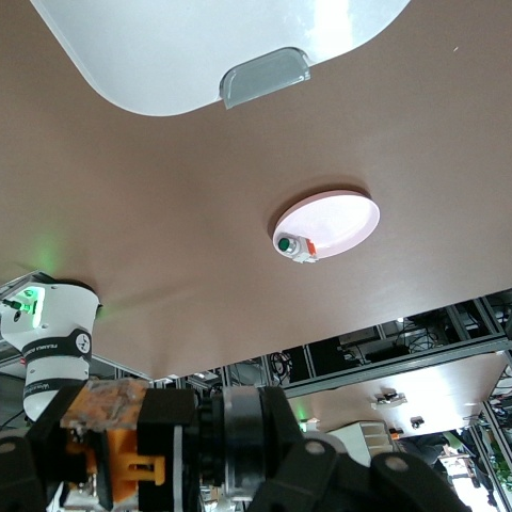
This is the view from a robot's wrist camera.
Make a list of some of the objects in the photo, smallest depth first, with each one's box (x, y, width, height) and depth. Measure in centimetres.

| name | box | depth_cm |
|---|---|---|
| translucent grey plastic piece | [221, 48, 89, 61] | 28.6 |
| pink plate | [273, 190, 107, 69] | 69.7 |

